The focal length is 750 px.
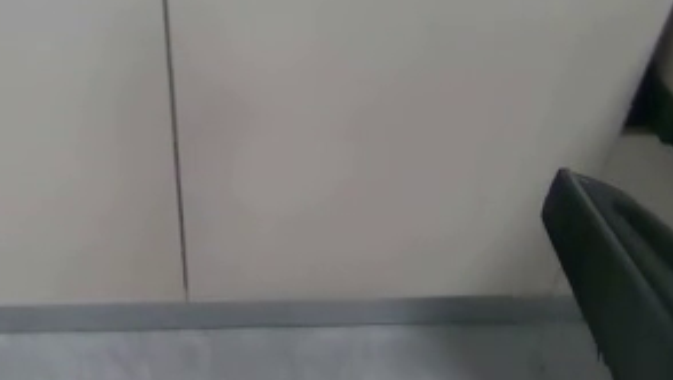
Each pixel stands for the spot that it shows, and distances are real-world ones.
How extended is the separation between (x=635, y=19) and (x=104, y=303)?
1.964ft

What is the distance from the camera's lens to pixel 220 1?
60.5 centimetres

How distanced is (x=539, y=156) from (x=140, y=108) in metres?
0.389

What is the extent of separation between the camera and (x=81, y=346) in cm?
90.2

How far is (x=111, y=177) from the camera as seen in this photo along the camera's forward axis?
70.4 cm

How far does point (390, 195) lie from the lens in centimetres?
77.7

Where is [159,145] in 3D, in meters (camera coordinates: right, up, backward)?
(-0.167, 0.042, -0.689)

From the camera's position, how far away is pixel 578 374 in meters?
0.958

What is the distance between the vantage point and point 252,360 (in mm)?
918

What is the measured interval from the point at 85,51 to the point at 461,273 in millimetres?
488

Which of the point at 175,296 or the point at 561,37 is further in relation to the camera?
the point at 175,296

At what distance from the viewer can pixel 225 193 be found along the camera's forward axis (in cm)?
74.1

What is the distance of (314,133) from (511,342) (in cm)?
44.1

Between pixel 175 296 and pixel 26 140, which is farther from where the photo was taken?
pixel 175 296

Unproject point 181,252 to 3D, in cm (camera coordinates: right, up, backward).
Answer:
(-16.8, -6.8, -79.0)

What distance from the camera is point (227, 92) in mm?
664

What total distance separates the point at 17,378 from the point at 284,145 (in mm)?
460

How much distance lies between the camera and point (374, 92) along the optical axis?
68.9cm

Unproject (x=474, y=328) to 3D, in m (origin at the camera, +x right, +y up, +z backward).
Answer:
(0.176, -0.181, -0.993)

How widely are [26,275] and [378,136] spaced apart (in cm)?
40.5
